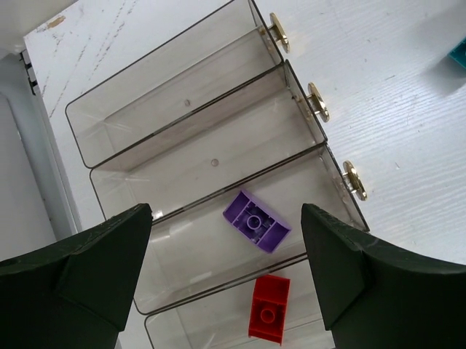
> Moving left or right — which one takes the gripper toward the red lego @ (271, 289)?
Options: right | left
right
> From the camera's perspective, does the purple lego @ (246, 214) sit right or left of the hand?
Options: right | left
right
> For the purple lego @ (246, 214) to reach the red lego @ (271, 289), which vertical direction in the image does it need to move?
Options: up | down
down
